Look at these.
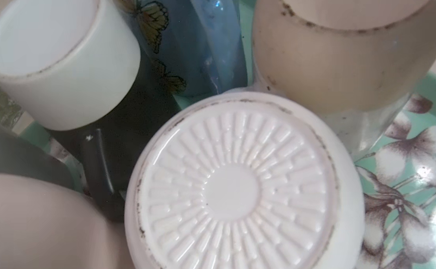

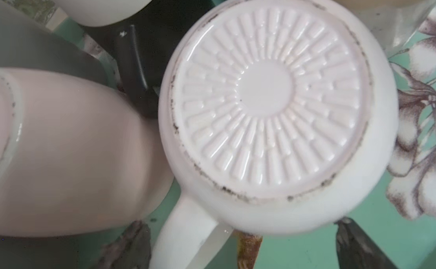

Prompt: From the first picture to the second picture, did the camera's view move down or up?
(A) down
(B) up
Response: A

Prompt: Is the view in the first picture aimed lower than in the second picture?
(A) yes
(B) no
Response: B

